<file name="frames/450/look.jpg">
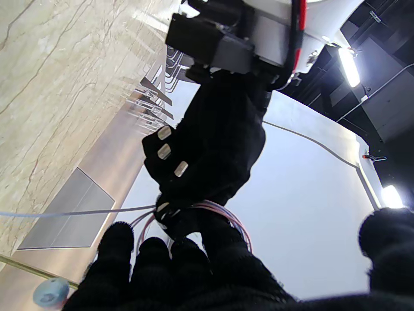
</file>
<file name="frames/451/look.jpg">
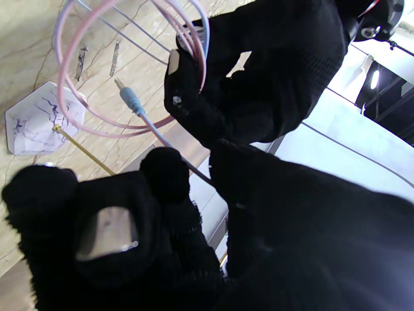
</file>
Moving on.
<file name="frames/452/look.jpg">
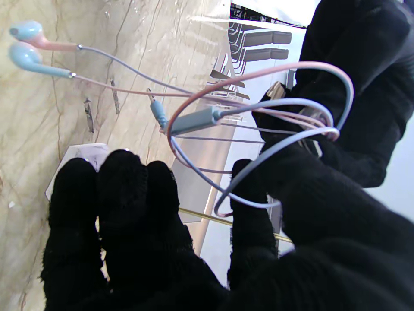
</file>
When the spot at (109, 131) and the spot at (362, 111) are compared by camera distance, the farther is the spot at (109, 131).
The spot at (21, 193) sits 18.8 cm from the camera.
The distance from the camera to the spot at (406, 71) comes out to 14.2 cm.
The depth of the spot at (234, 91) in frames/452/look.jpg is 96.0 cm.
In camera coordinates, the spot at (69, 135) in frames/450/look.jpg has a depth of 40.9 cm.
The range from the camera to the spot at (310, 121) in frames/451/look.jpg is 113.0 cm.
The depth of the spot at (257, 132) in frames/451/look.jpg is 14.3 cm.
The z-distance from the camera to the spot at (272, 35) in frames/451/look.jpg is 12.3 cm.
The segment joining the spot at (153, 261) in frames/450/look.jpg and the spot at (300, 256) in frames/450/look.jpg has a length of 80.1 cm.
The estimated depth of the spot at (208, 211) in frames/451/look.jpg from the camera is 65.8 cm.
